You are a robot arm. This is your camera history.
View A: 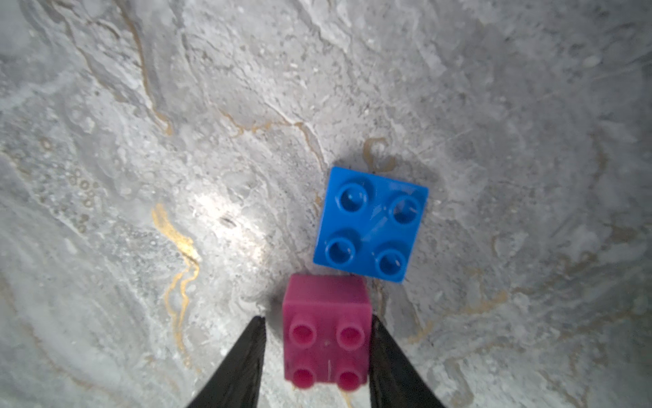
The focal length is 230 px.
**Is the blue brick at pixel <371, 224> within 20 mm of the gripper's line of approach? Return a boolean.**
False

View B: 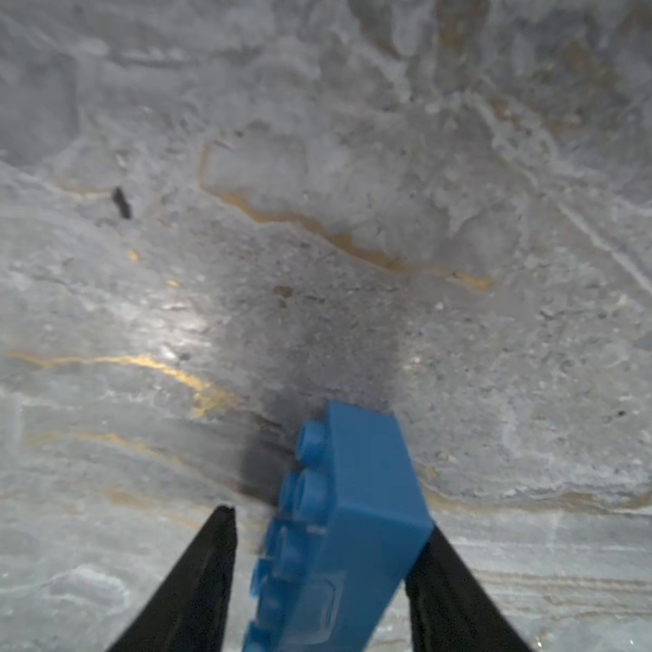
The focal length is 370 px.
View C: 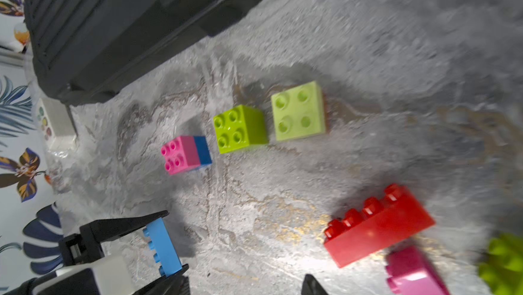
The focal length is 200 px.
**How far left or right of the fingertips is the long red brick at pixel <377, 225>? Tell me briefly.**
Looks like 82 mm right.

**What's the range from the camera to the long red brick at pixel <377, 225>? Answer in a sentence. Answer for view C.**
I'd say 126 mm.

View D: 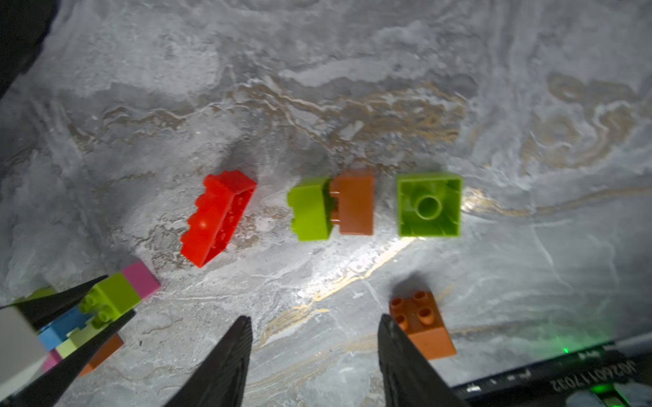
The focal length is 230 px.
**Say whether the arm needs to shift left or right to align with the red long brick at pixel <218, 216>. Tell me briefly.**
Left, that's it.

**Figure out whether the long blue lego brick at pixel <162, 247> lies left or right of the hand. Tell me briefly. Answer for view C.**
left

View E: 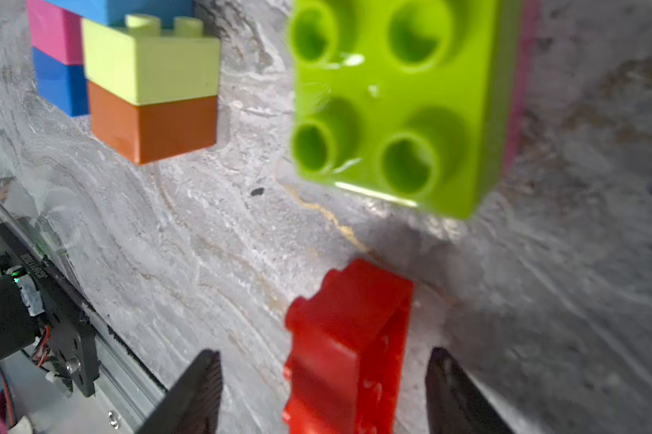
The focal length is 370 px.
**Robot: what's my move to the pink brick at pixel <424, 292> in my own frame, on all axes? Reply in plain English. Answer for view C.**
105 mm right, 24 mm down and 15 mm forward, relative to the hand.

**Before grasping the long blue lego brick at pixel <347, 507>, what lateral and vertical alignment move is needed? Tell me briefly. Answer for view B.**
4 mm right and 27 mm up.

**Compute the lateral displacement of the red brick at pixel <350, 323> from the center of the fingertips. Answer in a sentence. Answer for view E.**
I'd say 5 mm right.

